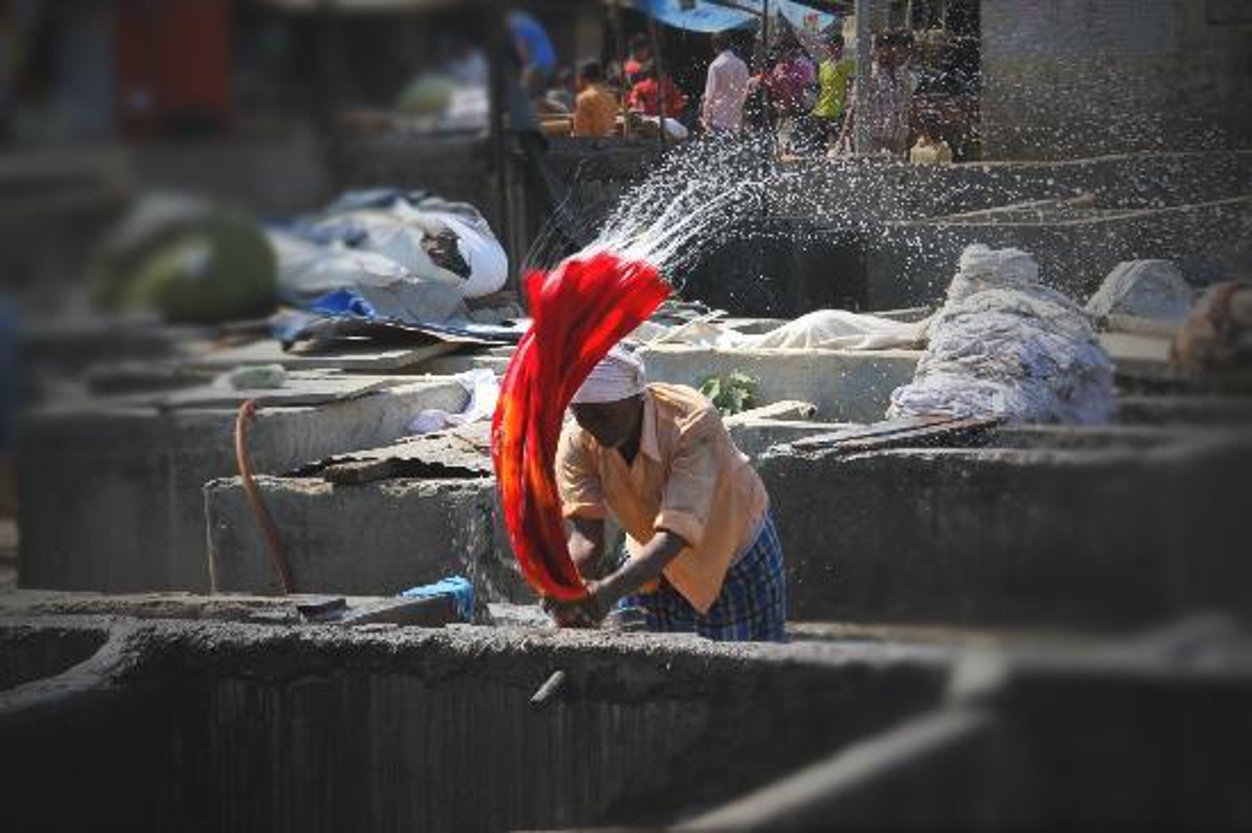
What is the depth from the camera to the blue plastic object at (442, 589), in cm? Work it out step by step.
Edge pixels: (403, 590), (473, 618)
Physical span across the line of sight: about 22.3 cm
Span in the image = sqrt((473 - 403)^2 + (618 - 590)^2) = 75 px
Focal length: about 4210 px
Distance = focal length * physical span / span in the image = 4210 * 22.3 / 75 = 1251.8 cm
